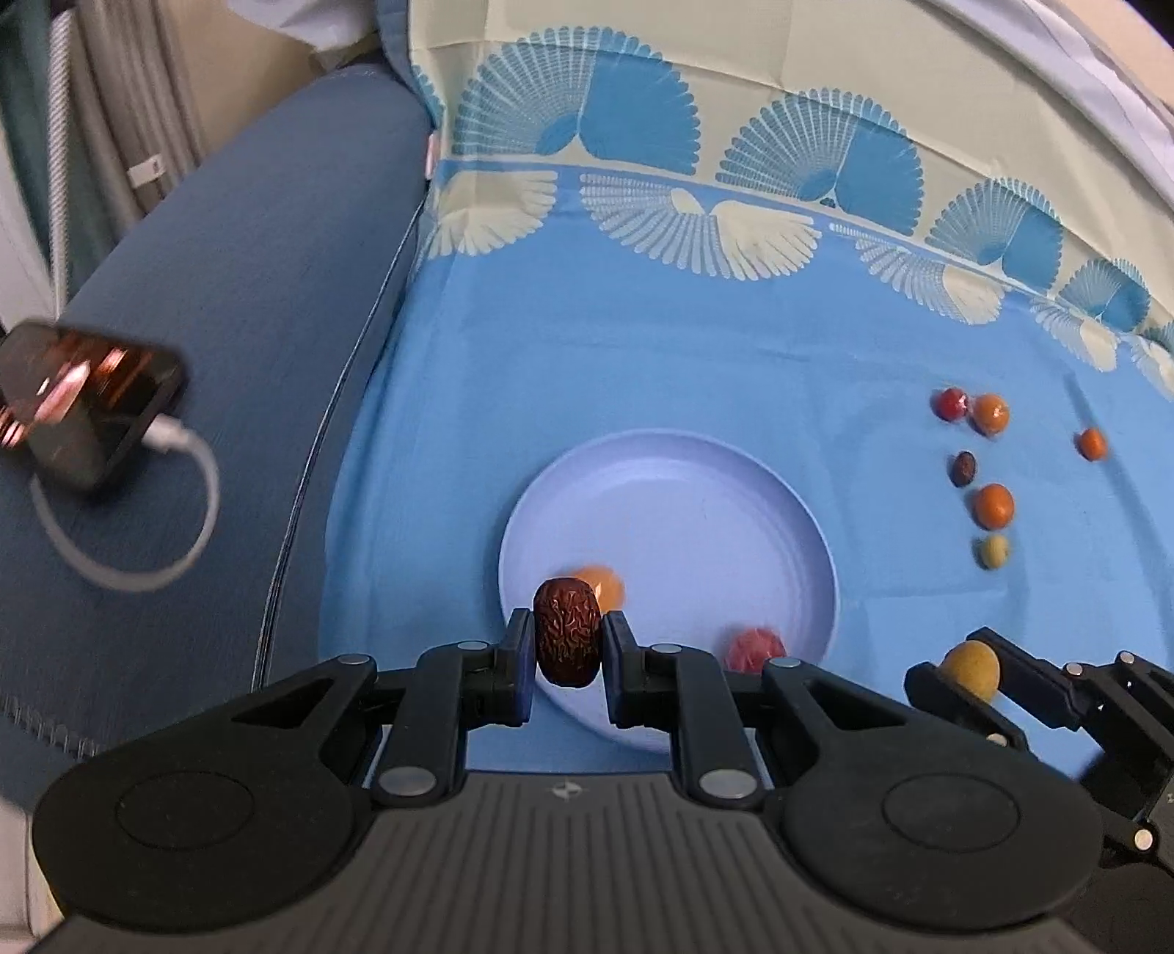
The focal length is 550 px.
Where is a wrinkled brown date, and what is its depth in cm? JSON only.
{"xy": [564, 604], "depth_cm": 13.6}
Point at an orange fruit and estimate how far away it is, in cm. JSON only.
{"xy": [992, 501], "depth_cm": 33.8}
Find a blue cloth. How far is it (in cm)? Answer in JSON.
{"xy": [548, 343], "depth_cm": 42.2}
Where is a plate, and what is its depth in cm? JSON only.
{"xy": [715, 548], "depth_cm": 32.4}
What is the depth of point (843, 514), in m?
0.351
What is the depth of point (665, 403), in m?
0.396
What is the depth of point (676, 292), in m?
0.467
